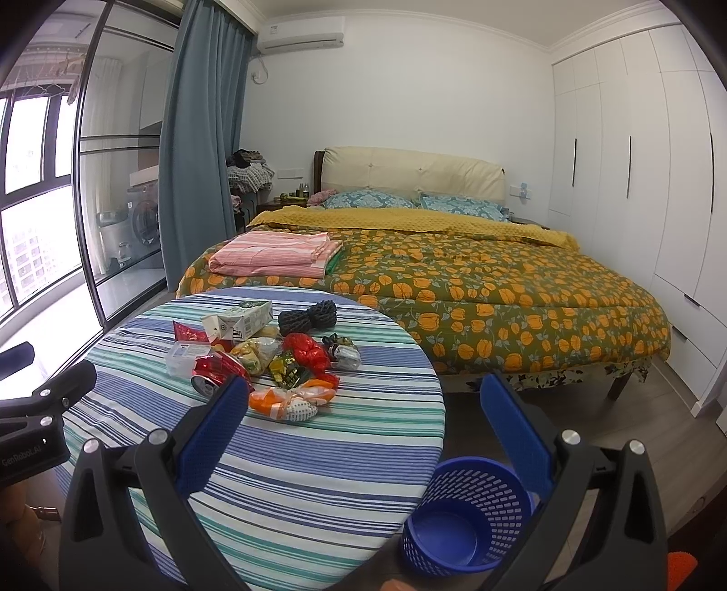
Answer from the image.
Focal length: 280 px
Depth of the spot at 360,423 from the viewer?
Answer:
Looking through the camera, the spot at 360,423 is about 323 mm away.
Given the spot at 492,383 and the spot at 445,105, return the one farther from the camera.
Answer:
Between the spot at 492,383 and the spot at 445,105, the object deeper in the scene is the spot at 445,105.
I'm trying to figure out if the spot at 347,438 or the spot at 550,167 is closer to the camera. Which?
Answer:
For the spot at 347,438 versus the spot at 550,167, closer to the camera is the spot at 347,438.
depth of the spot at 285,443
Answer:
In this image, the depth of the spot at 285,443 is roughly 287 mm.
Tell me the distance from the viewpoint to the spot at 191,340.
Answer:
Along the camera's viewing axis, the spot at 191,340 is 400 mm out.
